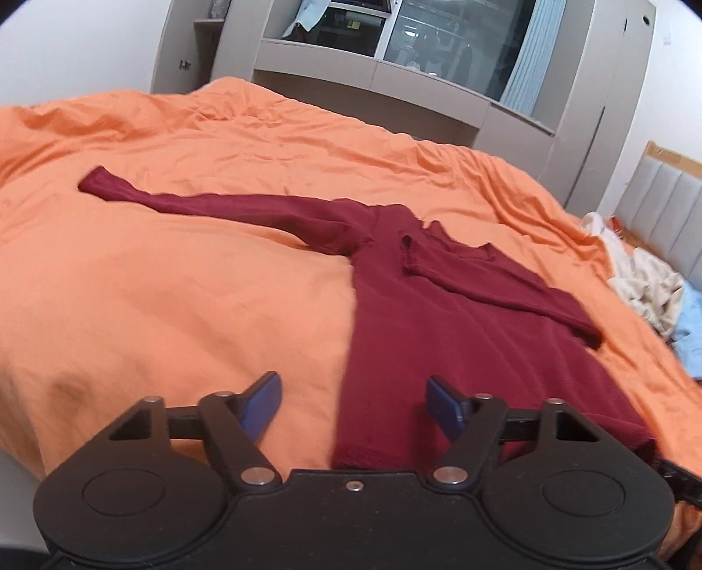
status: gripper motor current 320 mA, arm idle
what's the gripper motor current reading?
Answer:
The gripper motor current is 320 mA.
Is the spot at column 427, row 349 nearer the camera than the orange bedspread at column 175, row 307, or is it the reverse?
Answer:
The orange bedspread at column 175, row 307
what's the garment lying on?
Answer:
It's lying on a bed with an orange cover.
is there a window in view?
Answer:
Yes, there's a window at the back of the room.
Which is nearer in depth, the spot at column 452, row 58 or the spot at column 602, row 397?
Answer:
The spot at column 602, row 397
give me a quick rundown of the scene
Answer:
A dark red long-sleeved top is spread out on an orange-covered bed, with one sleeve stretched out to the left and the other folded across it. Behind the bed are pale cabinets and a window with a light blue curtain, and some crumpled cream fabric sits on the right. The black gripper is at the bottom of the view.
